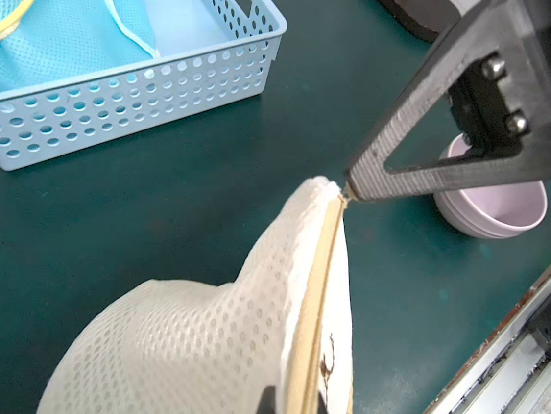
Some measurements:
Which object lies further away from the lens, the spot at x=364, y=166 or the spot at x=483, y=392?
A: the spot at x=364, y=166
B: the spot at x=483, y=392
-> B
From where this photo was taken, how far away is the spot at x=38, y=244?
A: 17.6 cm
B: 11.2 cm
C: 7.1 cm
D: 27.7 cm
-> D
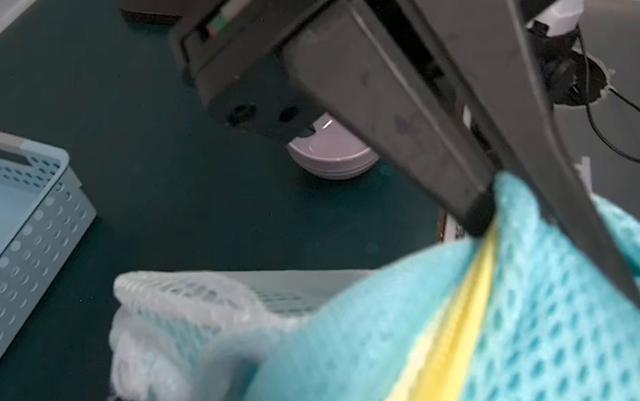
Which object lies further away from the lens, the spot at x=289, y=200 or the spot at x=229, y=69?
A: the spot at x=229, y=69
B: the spot at x=289, y=200
-> B
From where this photo was taken, how far away is the spot at x=386, y=52?
A: 18.1 cm
B: 8.9 cm
-> B
